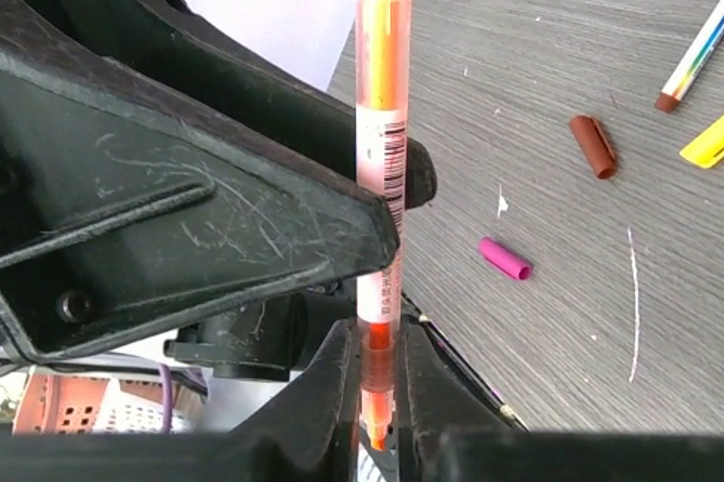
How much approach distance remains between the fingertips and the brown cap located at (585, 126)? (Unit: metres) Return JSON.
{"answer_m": 0.189}
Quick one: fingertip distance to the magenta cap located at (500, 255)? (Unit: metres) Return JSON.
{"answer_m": 0.228}
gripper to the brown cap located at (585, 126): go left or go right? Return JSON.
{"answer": "right"}
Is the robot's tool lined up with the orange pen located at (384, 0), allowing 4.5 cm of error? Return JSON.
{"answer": false}
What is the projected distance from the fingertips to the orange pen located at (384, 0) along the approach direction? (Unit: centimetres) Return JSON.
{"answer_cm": 1.6}
